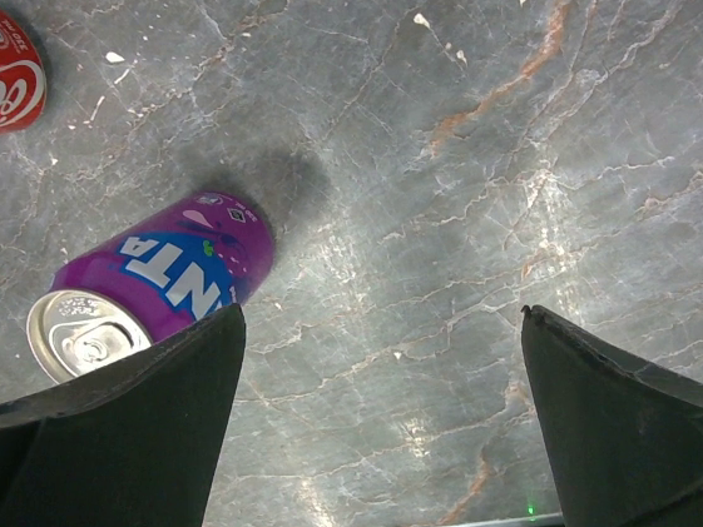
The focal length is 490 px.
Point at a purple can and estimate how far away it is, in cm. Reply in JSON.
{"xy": [143, 301], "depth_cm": 18.1}
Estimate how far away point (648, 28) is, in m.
0.212
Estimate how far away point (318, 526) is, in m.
0.383
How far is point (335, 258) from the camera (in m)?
0.283
